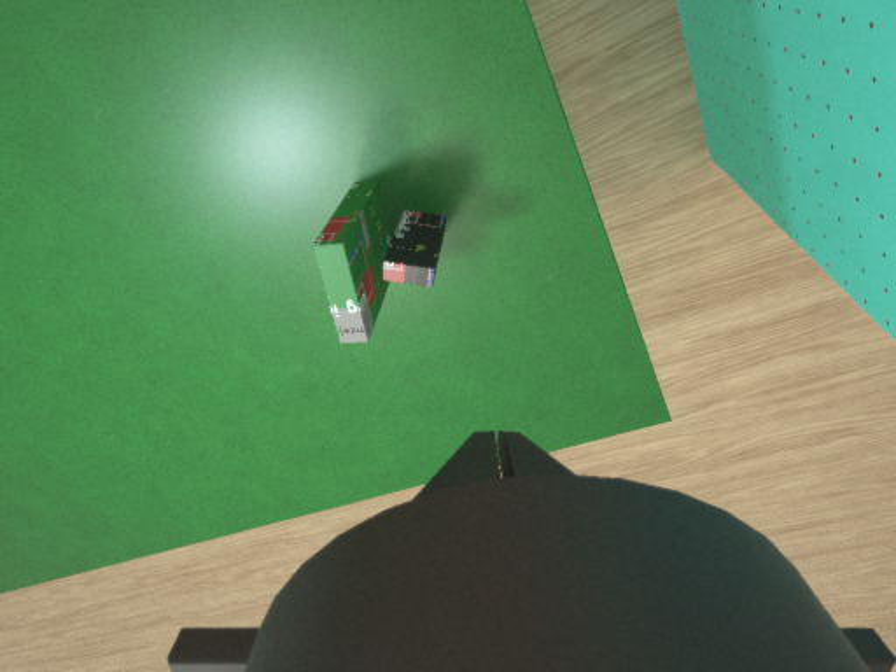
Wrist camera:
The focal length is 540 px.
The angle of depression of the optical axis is 55°.
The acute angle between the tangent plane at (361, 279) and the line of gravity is 1°.
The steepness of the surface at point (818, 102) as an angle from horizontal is 90°.
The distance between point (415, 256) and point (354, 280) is 0.067 meters.
